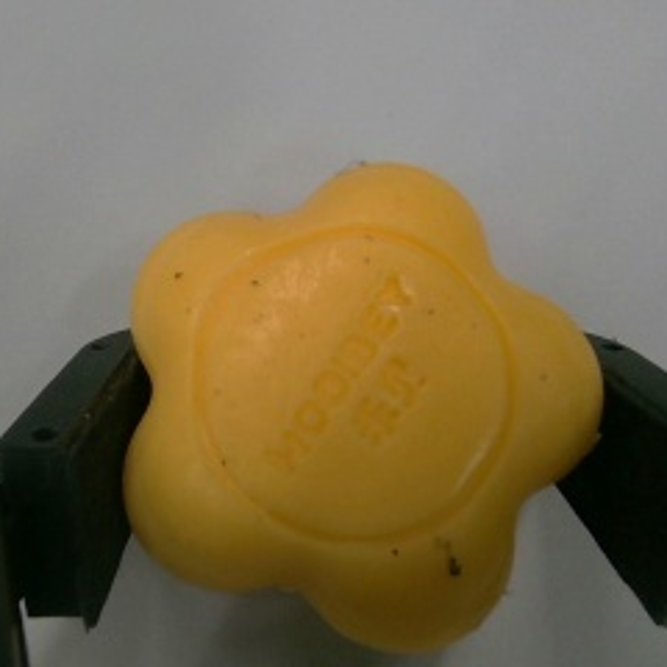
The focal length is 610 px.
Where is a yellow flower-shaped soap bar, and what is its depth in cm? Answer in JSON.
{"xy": [379, 384], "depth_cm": 6.5}
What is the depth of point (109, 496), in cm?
7.5
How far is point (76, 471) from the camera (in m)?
0.066
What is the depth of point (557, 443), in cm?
6.9
